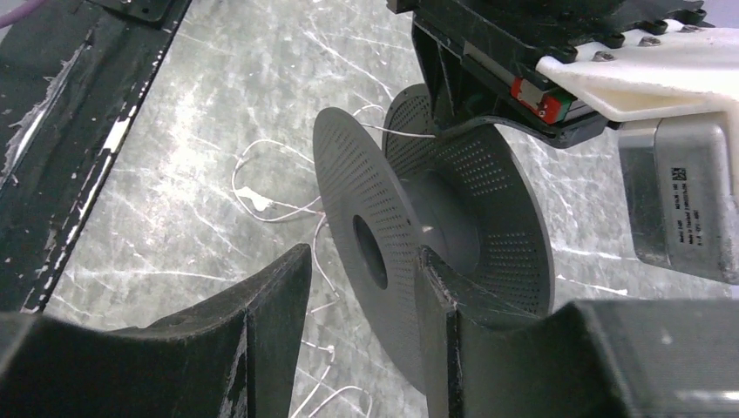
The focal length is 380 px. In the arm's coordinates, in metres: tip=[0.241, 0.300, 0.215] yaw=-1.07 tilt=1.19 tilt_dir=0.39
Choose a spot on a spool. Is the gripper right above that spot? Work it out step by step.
Spool: at (439, 195)
Where the gripper would land: (310, 294)
Offset right in the picture ≈ 0.067 m
Offset up in the picture ≈ 0.053 m
Picture right, in the arm's axes = (cos(yaw), sin(yaw)) = (cos(-1.07), sin(-1.07)) = (0.480, -0.877)
Picture up, in the arm's axes = (-sin(yaw), cos(yaw)) = (0.877, 0.480)
Move = offset right × picture right + offset up × picture up = 0.067 × (0.480, -0.877) + 0.053 × (0.877, 0.480) = (0.079, -0.033) m
New position = tip + move = (0.241, 0.300) + (0.079, -0.033) = (0.320, 0.267) m
Distance to move = √(0.079² + (-0.033)²) = 0.086 m
Lined up (within 0.02 m)? 0.086 ≥ 0.02, so no
